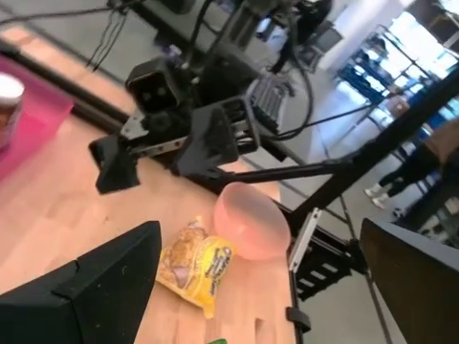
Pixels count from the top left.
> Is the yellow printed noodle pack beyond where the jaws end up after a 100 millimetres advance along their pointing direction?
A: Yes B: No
A
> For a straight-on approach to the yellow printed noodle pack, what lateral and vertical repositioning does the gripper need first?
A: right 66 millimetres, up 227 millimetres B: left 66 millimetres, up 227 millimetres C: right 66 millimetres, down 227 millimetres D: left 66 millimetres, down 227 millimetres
D
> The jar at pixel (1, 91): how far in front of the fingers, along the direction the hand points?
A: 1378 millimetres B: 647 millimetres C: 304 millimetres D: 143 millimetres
C
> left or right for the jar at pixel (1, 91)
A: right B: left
B
